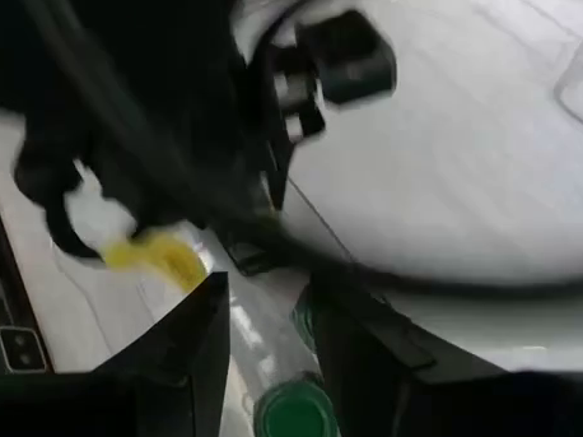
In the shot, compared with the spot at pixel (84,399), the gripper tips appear higher.
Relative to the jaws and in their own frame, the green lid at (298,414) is 2.2 cm to the right, 11.4 cm down and 6.9 cm forward.
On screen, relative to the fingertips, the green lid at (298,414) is lower.
